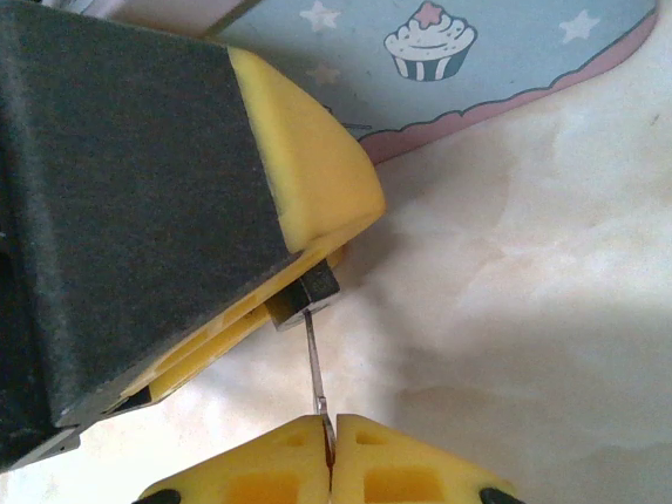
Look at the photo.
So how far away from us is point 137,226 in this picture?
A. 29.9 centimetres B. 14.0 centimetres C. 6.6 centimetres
C
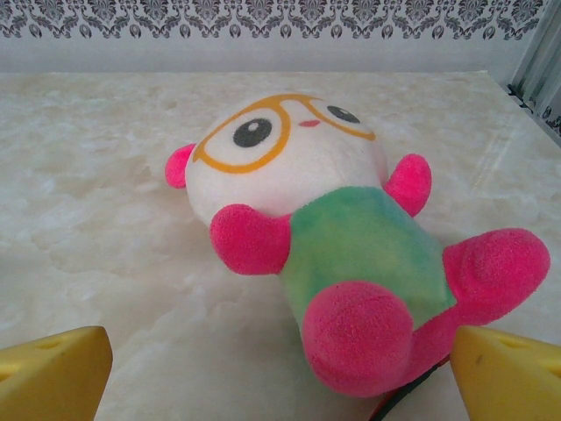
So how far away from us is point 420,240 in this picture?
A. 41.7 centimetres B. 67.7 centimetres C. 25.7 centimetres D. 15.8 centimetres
D
